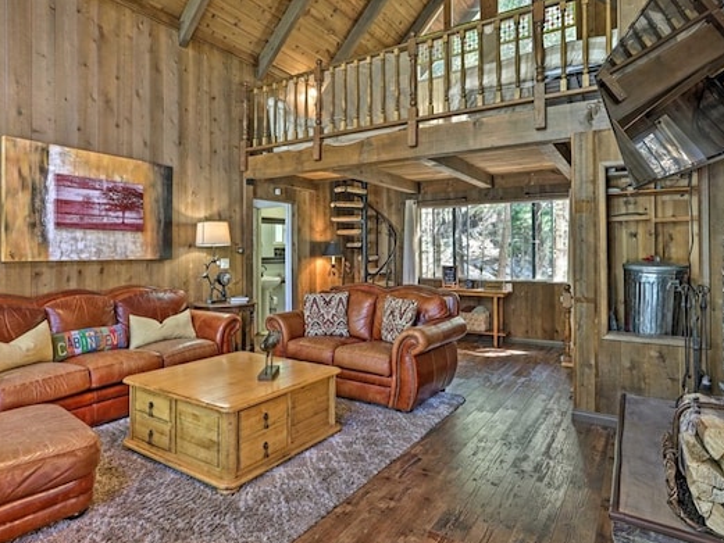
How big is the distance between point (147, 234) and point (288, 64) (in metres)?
3.13

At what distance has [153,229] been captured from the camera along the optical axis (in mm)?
4746

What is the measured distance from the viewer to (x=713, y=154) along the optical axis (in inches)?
90.8

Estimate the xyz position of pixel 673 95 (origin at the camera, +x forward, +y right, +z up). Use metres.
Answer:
(2.23, 1.49, 0.85)

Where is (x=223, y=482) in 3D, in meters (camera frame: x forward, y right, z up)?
(2.43, -0.74, -1.12)

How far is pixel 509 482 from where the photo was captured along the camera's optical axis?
2574mm

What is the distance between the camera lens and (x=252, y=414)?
257cm

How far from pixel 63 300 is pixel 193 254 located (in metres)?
1.59

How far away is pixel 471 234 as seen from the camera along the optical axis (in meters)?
7.18

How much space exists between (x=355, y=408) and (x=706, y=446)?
2419 millimetres

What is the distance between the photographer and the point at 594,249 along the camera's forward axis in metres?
3.55

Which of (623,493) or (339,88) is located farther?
(339,88)

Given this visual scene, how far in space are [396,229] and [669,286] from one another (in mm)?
4768

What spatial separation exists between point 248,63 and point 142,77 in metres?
1.57

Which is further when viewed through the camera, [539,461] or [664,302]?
[664,302]

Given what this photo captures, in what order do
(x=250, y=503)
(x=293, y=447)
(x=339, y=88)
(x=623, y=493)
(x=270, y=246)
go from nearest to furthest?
(x=623, y=493) → (x=250, y=503) → (x=293, y=447) → (x=339, y=88) → (x=270, y=246)

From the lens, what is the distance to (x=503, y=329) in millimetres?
6828

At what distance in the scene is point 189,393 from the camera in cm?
261

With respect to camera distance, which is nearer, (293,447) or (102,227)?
(293,447)

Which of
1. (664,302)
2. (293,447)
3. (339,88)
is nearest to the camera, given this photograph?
(293,447)

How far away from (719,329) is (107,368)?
13.9ft

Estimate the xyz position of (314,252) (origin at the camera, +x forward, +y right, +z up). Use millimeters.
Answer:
(6998, -722, 296)

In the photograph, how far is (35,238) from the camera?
386cm
